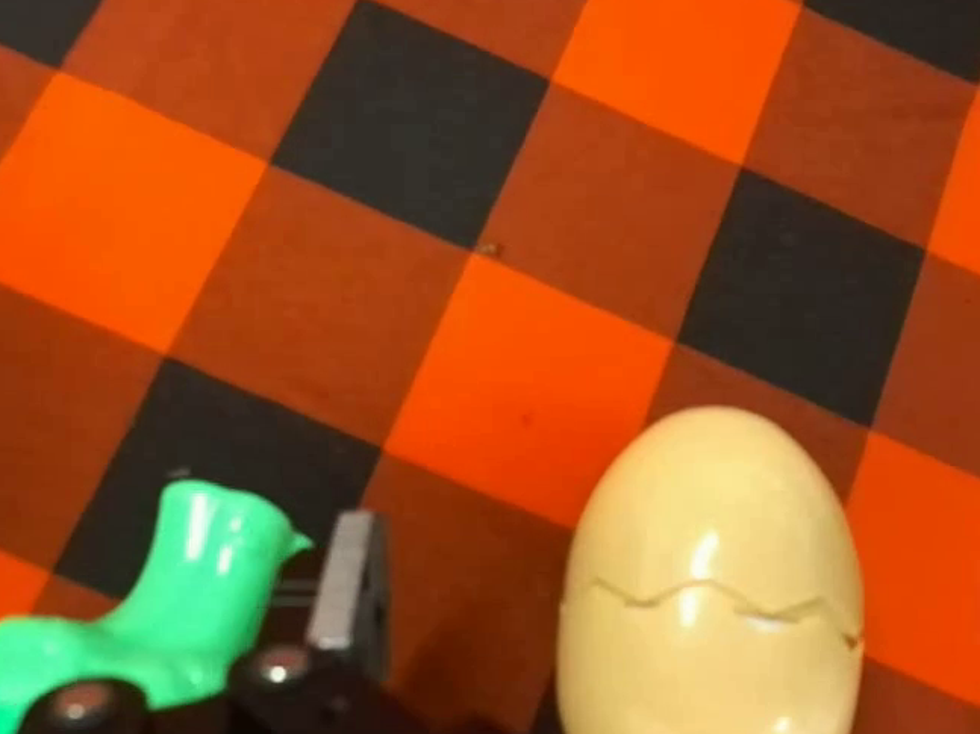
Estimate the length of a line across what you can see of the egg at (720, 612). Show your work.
Actual size ≈ 4.4 cm
Edge pixels: (559, 612), (864, 612)
Size in the image = 864 − 559 = 305 px
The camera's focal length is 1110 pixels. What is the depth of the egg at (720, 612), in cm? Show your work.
Distance = focal length × actual size / size in the image = 1110 × 4.4 / 305 = 16.0 cm
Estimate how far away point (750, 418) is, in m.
0.18
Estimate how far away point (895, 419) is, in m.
0.21
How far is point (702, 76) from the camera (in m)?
0.23
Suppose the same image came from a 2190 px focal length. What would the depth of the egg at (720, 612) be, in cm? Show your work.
Distance = focal length × actual size / size in the image = 2190 × 4.4 / 305 = 31.6 cm
